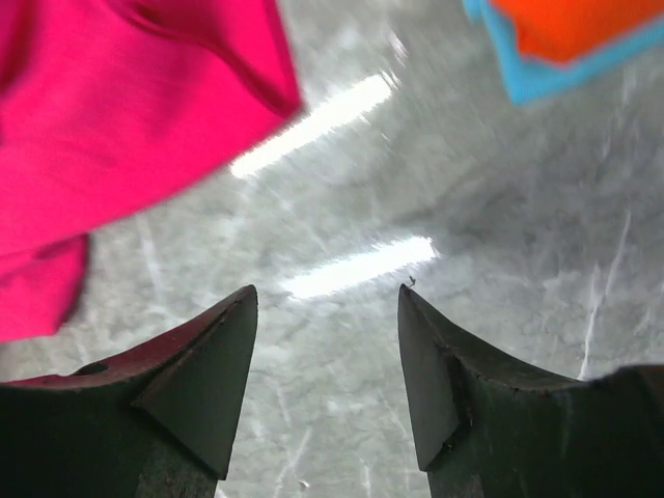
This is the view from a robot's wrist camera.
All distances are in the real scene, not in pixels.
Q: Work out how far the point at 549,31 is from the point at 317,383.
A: 7.6 inches
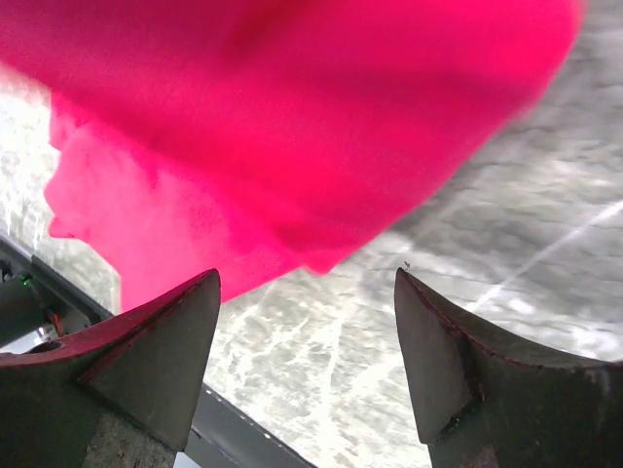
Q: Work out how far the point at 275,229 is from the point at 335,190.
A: 1.7 inches
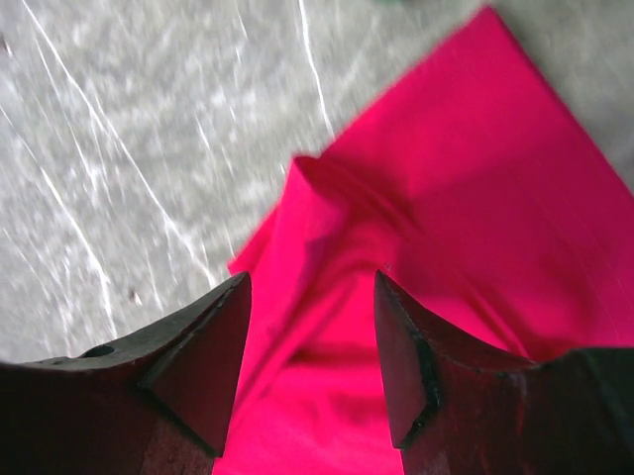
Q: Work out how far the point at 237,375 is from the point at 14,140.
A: 12.3 inches
